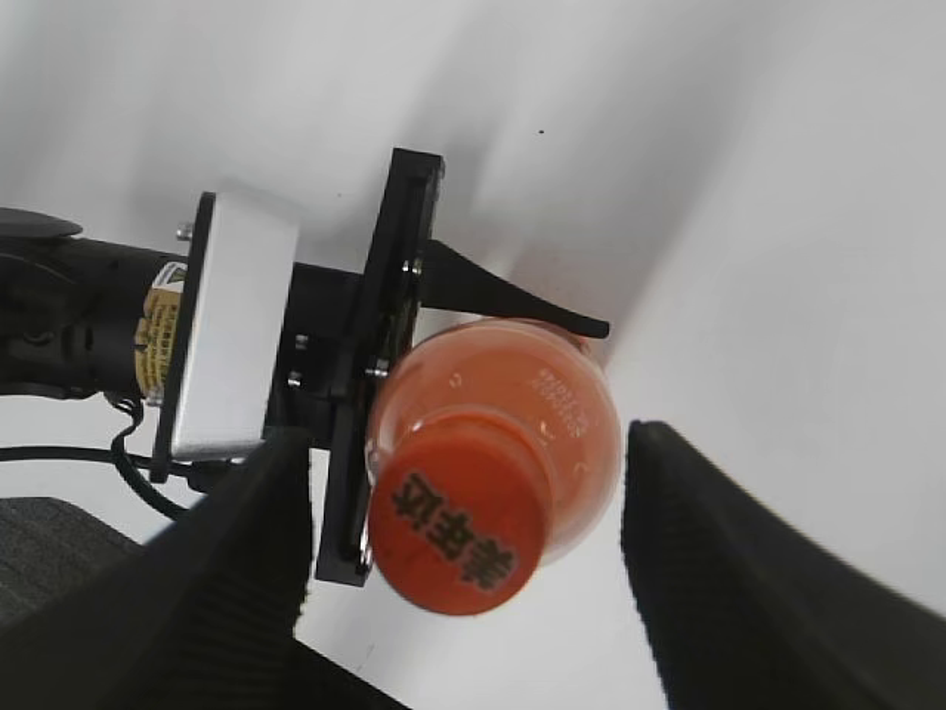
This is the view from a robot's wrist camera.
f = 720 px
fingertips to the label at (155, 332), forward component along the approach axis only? I'd say 12.9 centimetres.
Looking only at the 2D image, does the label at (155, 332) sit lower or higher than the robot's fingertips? The label at (155, 332) is higher in the 2D image.
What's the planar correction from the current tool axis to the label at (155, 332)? The gripper should go 10.5 centimetres to the left and 3.1 centimetres down.
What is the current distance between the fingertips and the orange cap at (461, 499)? It measures 0.8 centimetres.
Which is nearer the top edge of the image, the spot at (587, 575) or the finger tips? The finger tips are nearer the top of the image than the spot at (587, 575).
